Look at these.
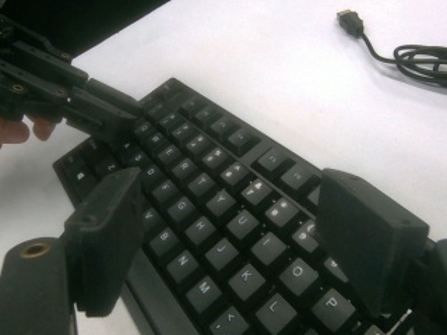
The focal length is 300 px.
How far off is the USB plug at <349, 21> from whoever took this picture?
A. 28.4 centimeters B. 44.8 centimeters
A. 28.4 centimeters
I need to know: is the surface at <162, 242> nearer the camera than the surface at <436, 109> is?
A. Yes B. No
A. Yes
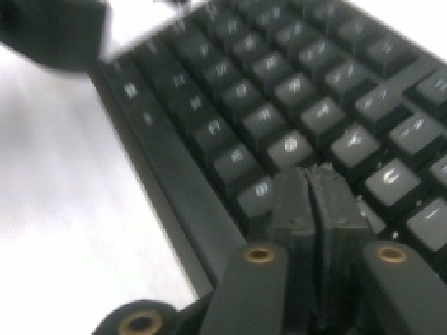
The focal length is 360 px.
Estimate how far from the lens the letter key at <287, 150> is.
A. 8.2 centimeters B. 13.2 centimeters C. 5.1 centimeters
B. 13.2 centimeters
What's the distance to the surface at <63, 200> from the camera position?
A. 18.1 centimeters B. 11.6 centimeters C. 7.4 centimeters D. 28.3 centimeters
A. 18.1 centimeters
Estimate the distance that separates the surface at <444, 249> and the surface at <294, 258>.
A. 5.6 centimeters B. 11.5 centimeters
A. 5.6 centimeters
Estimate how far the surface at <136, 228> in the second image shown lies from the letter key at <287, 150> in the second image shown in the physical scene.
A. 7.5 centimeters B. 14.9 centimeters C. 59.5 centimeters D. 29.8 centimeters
A. 7.5 centimeters
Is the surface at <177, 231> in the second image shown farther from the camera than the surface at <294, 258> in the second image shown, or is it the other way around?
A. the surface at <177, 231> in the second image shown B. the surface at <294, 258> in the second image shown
A. the surface at <177, 231> in the second image shown
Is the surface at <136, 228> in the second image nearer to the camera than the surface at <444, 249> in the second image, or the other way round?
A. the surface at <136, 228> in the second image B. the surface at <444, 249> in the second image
B. the surface at <444, 249> in the second image
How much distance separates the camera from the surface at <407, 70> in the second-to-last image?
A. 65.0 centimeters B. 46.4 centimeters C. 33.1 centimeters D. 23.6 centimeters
D. 23.6 centimeters
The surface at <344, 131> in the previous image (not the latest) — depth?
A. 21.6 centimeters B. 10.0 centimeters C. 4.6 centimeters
A. 21.6 centimeters
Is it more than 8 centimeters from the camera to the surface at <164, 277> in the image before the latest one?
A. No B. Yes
B. Yes
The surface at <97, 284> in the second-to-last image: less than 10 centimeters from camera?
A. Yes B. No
A. Yes
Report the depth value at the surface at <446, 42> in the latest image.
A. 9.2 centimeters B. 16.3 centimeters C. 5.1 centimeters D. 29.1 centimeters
B. 16.3 centimeters
